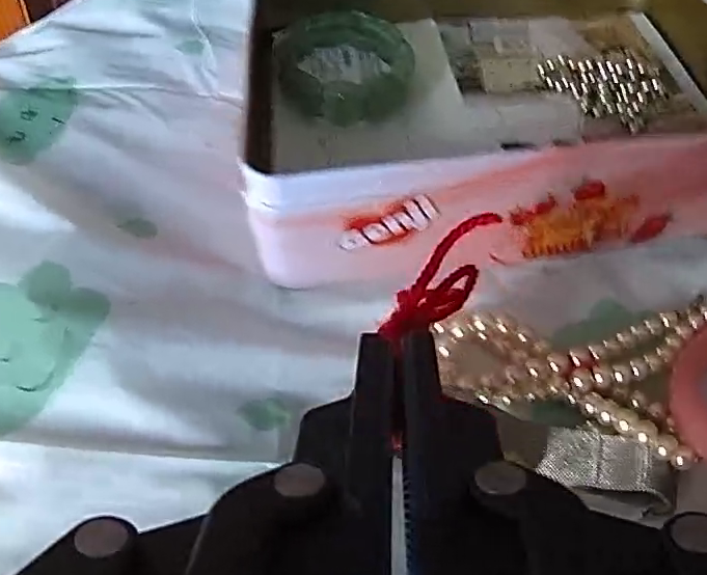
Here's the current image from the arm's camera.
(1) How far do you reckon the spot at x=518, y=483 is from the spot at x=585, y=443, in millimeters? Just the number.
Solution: 86
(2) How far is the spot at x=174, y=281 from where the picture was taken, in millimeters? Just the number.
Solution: 198
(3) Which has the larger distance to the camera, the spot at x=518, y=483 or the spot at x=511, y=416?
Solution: spot at x=511, y=416
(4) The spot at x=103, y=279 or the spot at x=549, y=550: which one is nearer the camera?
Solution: spot at x=549, y=550
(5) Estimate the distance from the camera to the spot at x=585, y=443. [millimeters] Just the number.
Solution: 155
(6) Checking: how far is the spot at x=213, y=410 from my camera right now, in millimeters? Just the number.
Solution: 170
